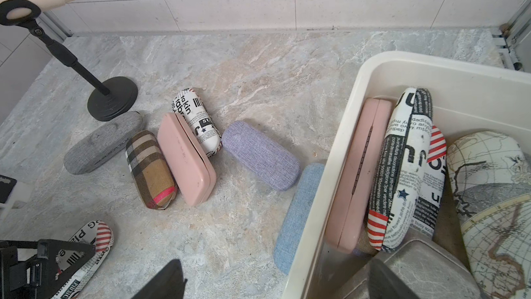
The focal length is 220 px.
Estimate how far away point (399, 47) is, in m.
0.481
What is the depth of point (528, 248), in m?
0.181
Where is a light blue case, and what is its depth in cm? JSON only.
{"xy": [287, 243], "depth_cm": 30.9}
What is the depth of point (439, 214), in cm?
25.5
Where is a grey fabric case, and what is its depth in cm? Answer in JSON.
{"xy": [98, 147], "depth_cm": 44.2}
